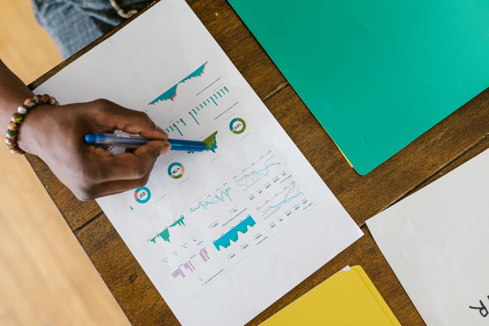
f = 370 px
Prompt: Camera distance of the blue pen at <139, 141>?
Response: Roughly 36.5 centimetres.

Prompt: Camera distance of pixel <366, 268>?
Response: Roughly 41.2 centimetres.

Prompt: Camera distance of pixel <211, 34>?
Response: Roughly 43.8 centimetres.

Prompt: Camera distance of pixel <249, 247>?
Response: Roughly 41.1 centimetres.

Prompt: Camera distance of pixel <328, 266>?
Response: Roughly 41.3 centimetres.

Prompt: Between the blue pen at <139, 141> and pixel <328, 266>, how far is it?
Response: Close to 24.5 centimetres.

